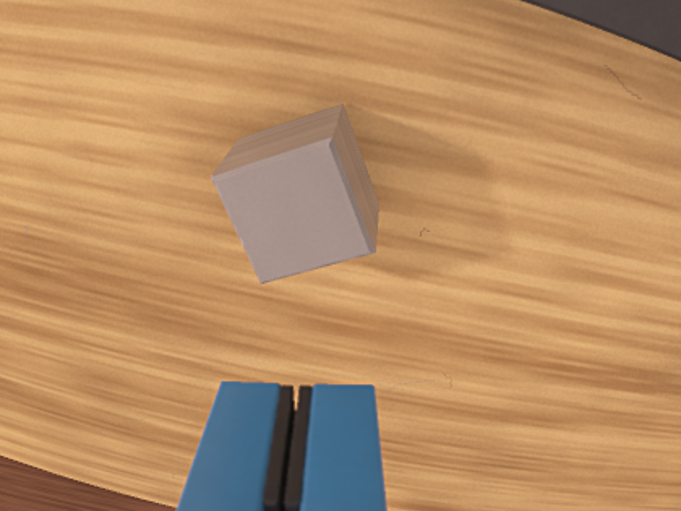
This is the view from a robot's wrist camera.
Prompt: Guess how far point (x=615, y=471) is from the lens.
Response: About 20.8 cm.

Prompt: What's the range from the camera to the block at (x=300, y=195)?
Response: About 13.3 cm.

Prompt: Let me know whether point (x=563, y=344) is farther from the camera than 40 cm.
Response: No.

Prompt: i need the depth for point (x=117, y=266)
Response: About 18.1 cm.

